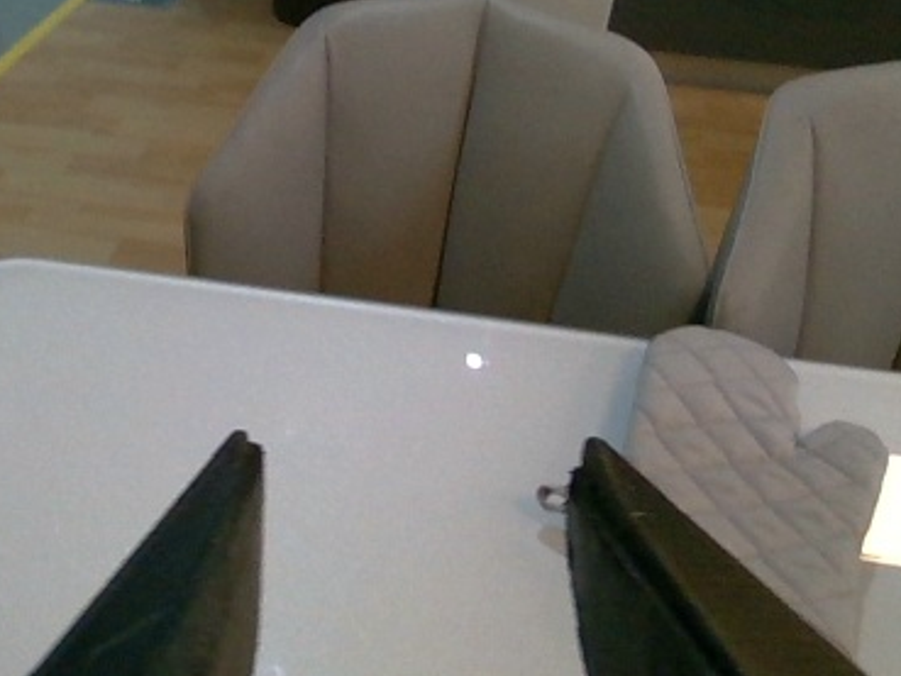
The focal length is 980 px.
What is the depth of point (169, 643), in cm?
6.8
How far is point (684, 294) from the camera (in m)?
0.80
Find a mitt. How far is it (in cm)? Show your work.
Pixel: (753, 452)
Edges: (646, 355), (860, 544)
Size in the image = sqrt((860 - 646)^2 + (544 - 355)^2) = 286 px
Actual size ≈ 18.6 cm
Distance = focal length * actual size / size in the image = 980 * 18.6 / 286 = 63.7 cm
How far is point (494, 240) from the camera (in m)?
0.88
